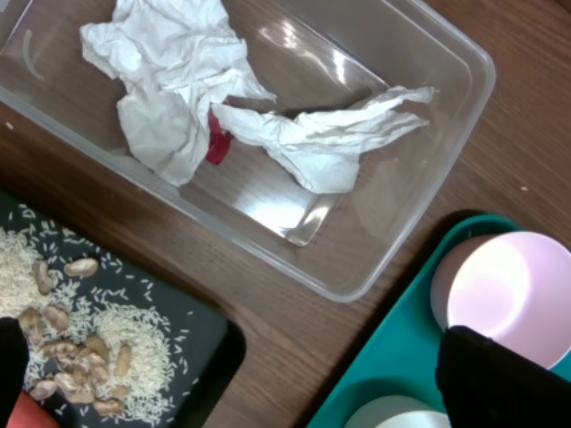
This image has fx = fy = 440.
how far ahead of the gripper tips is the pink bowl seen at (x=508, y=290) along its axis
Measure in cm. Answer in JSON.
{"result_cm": 23.3}

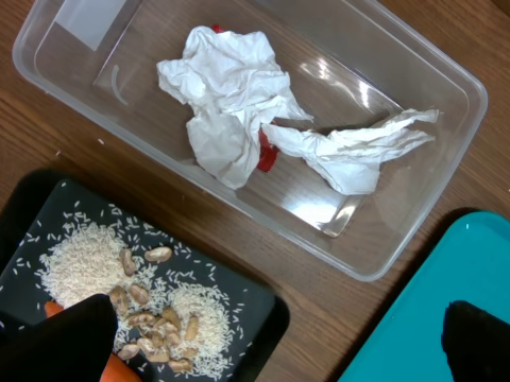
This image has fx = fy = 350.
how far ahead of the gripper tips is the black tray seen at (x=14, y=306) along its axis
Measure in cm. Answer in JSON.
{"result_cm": 17.7}

